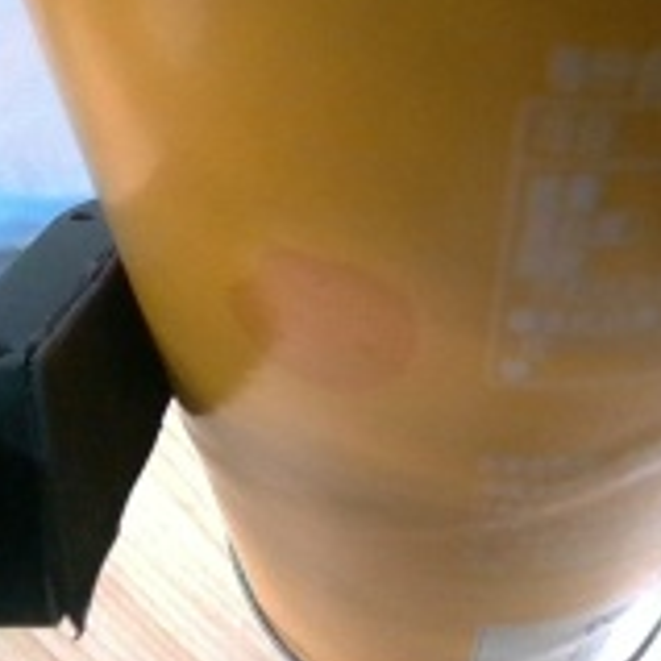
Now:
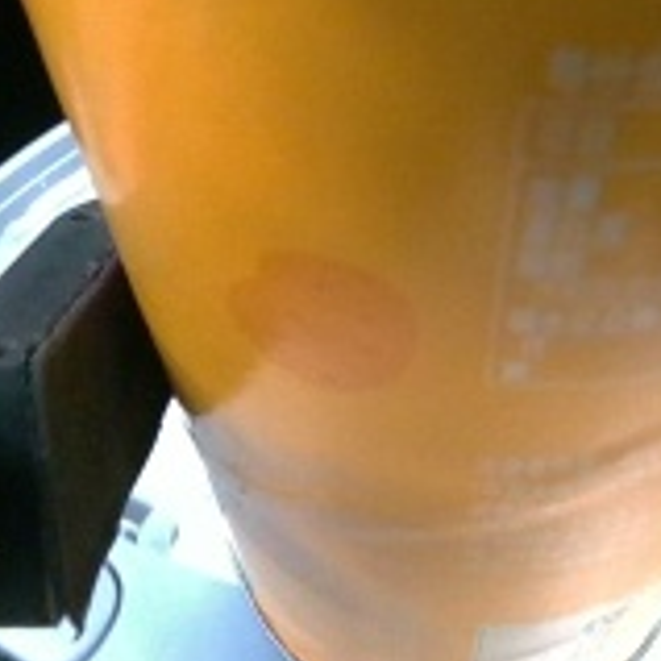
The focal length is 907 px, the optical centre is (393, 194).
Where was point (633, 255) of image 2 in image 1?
moved
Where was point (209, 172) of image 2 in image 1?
moved
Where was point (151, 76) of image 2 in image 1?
moved
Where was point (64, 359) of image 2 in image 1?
on the gripper
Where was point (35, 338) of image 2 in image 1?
on the gripper
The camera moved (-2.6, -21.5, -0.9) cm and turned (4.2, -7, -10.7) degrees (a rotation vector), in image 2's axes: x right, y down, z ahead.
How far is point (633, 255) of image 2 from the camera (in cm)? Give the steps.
Same point in image 1: it moved, so can't triangulate
Estimated depth: about 5.3 cm
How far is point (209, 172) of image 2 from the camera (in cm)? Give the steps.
Same point in image 1: it moved, so can't triangulate
Estimated depth: about 5.4 cm
